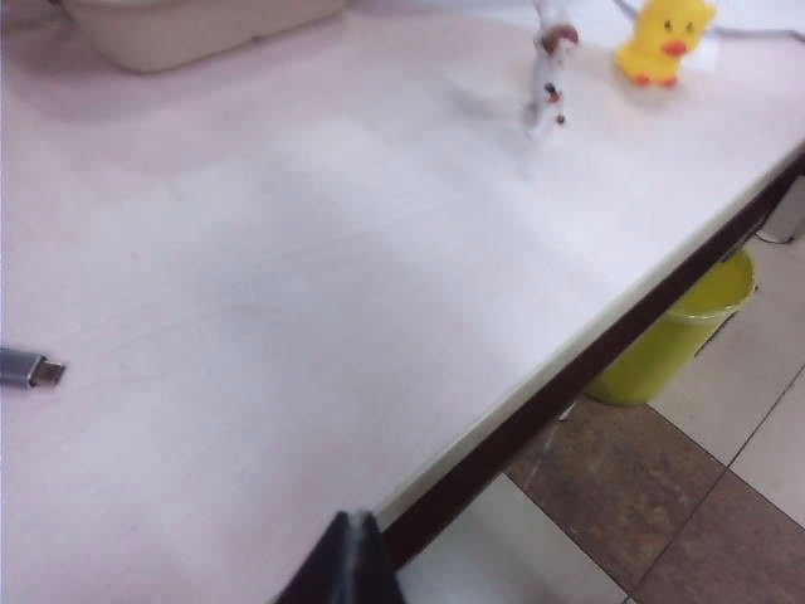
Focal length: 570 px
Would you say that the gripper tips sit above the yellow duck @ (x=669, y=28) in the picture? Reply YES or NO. NO.
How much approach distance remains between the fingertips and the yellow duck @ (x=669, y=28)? 27.7 centimeters.
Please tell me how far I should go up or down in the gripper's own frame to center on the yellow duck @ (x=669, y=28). Up: 5.9 centimeters.
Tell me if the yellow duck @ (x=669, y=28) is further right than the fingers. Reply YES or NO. YES.
